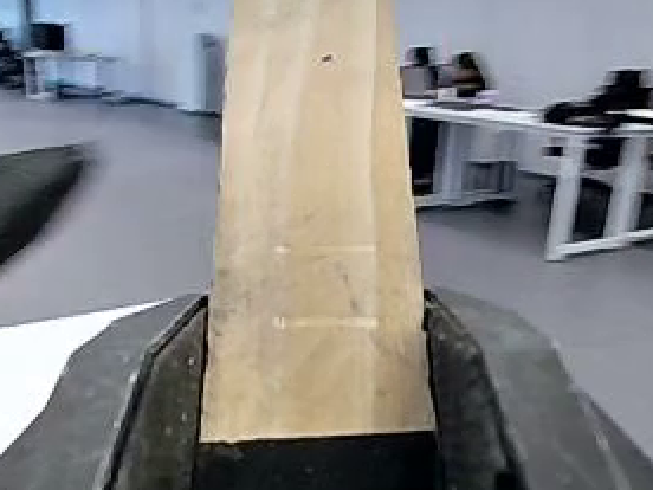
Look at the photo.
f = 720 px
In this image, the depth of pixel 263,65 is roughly 109 mm.
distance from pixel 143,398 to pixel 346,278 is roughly 33 mm
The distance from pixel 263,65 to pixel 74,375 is 58 mm.
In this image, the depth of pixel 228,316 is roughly 89 mm.
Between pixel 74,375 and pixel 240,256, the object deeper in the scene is pixel 240,256.
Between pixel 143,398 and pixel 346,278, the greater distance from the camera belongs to pixel 346,278.
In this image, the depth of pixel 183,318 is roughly 83 mm.
